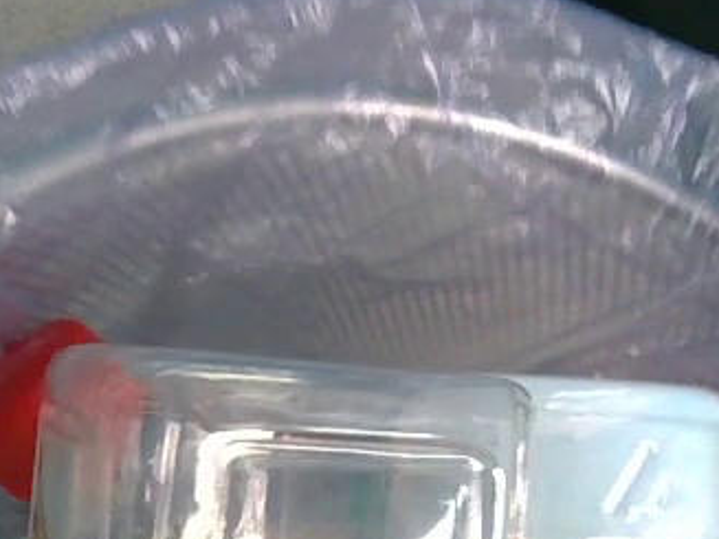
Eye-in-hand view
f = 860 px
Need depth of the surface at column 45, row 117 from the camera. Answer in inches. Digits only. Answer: 4.3
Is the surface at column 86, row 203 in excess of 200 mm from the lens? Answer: No.
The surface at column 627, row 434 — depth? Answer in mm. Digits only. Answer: 119
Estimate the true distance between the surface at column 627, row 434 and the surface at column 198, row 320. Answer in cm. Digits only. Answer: 9.1
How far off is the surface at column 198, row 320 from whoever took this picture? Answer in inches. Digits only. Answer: 7.0
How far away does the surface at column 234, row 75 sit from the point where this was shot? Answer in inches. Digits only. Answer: 5.1
